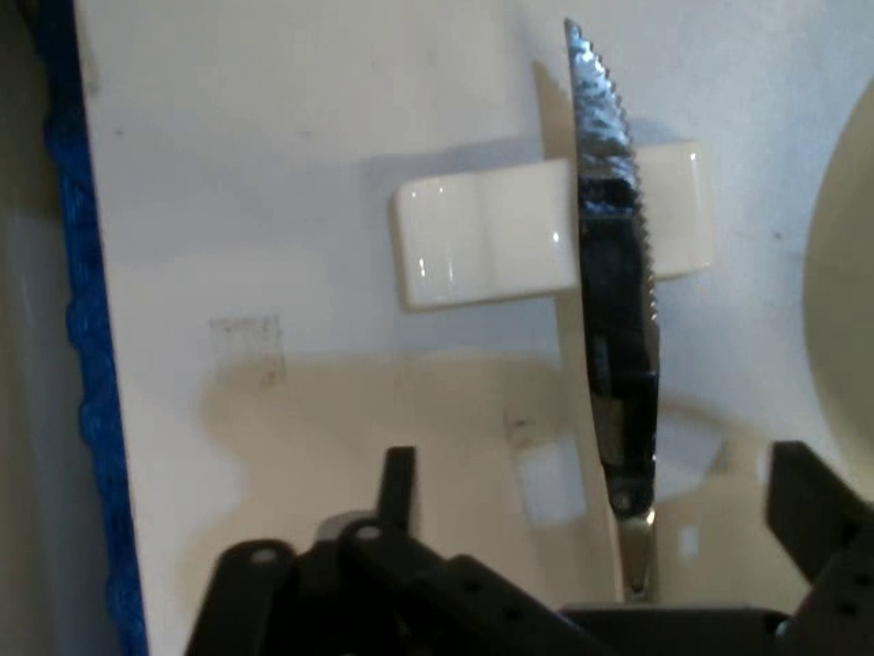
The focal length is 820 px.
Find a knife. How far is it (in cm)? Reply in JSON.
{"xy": [620, 315], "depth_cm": 19.3}
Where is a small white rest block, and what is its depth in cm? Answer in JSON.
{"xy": [489, 235], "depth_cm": 19.9}
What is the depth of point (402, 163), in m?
0.214
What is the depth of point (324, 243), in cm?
21.7
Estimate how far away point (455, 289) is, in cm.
20.1
